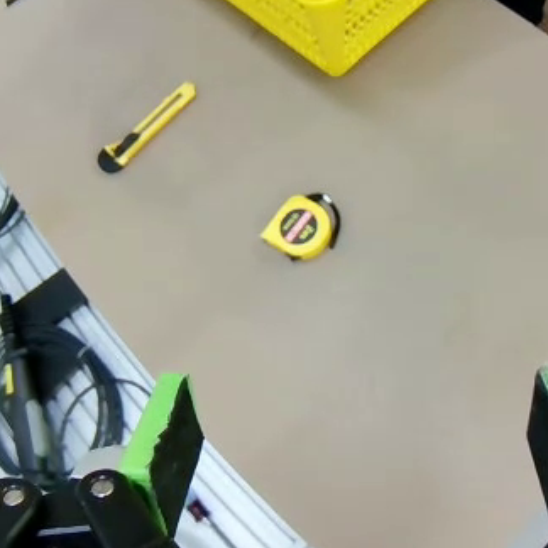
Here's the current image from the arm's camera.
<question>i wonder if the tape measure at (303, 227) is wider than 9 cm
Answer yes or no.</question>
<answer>No</answer>
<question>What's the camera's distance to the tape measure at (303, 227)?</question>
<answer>61.1 cm</answer>
